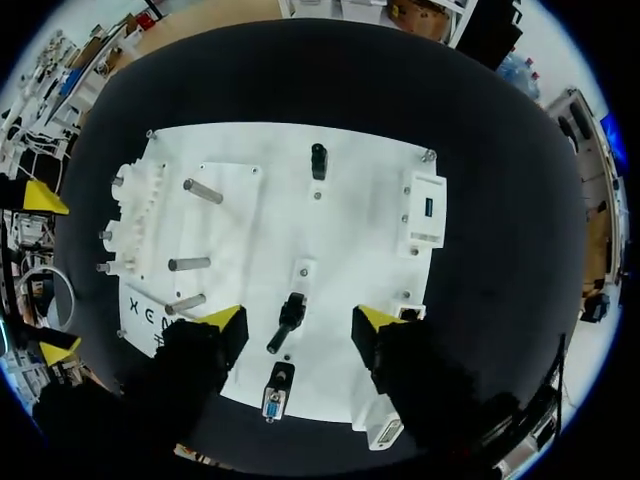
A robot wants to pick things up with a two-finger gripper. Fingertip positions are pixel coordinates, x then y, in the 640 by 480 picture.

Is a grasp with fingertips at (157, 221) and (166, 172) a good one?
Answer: No

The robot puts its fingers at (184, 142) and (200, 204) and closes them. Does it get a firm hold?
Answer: No

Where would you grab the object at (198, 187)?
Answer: [[184, 195], [243, 203]]

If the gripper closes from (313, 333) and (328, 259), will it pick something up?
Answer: No

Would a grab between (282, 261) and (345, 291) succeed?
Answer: No

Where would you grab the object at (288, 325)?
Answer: [[266, 304], [313, 330]]

